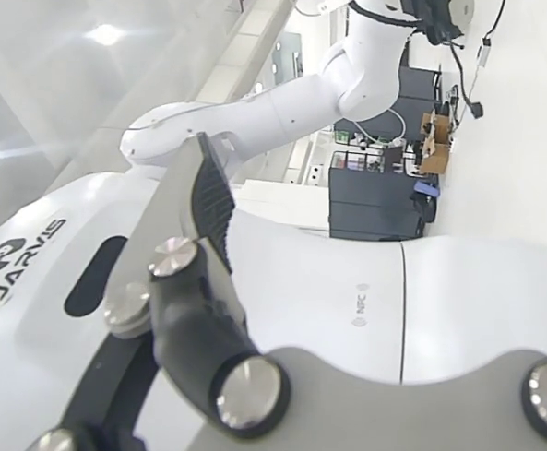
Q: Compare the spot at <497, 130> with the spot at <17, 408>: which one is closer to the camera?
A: The spot at <17, 408>.
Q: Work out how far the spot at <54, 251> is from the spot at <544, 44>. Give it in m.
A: Approx. 2.48 m.
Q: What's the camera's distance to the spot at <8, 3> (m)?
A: Approx. 4.79 m.
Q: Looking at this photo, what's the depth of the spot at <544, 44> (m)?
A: Approx. 1.92 m.
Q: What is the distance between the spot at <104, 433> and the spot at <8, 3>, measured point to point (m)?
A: Approx. 5.85 m.
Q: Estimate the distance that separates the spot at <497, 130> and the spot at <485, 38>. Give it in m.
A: Approx. 0.94 m.
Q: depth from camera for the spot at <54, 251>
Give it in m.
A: Approx. 0.44 m.
